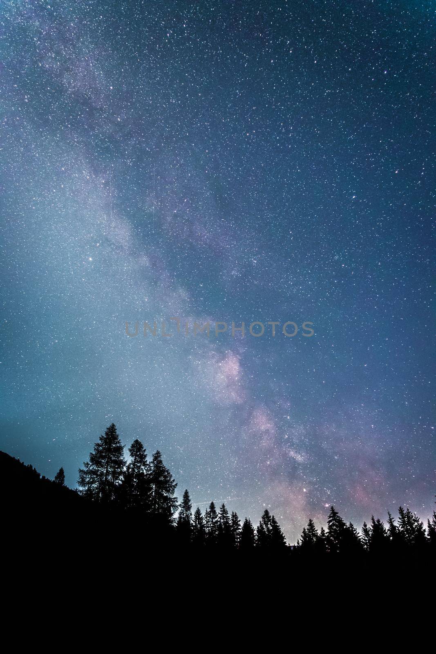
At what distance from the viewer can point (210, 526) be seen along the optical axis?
150 feet

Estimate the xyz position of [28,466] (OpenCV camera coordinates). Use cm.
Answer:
(-1516, 1122, 2105)

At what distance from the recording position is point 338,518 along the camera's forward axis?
38.8 meters

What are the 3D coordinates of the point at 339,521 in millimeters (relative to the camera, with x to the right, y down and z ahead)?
(17761, 28495, 38438)

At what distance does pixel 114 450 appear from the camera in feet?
87.4

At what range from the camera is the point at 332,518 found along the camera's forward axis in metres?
39.1

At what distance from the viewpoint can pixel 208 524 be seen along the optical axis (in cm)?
4644

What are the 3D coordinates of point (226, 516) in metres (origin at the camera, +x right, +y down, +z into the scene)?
(1.49, 33.02, 45.69)

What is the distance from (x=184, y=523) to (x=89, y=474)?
12803 millimetres

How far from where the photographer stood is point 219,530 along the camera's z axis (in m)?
40.9

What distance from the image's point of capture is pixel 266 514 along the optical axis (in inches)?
1940

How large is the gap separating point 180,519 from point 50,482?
29.5 meters

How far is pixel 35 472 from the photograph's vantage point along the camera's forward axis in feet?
67.8

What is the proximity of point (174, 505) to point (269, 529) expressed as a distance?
26820mm

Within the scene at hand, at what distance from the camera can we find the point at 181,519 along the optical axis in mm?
41688
